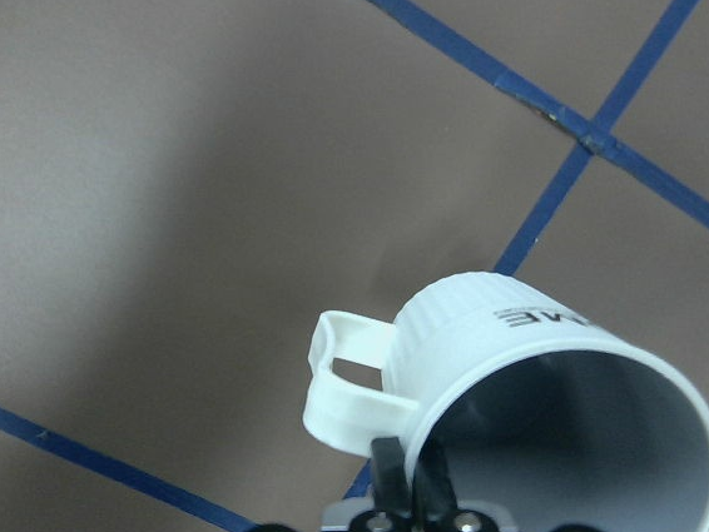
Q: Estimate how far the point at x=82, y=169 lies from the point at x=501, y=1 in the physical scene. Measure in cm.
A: My estimate is 17.7 centimetres.
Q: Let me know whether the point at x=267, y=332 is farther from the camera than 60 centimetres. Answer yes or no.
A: no
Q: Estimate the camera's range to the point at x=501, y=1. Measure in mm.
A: Around 225 millimetres.
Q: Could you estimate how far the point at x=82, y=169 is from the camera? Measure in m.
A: Roughly 0.229 metres from the viewpoint.
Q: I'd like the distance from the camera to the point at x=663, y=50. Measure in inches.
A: About 9.1 inches from the camera.
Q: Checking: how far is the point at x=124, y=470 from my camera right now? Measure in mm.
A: 257 millimetres or so.
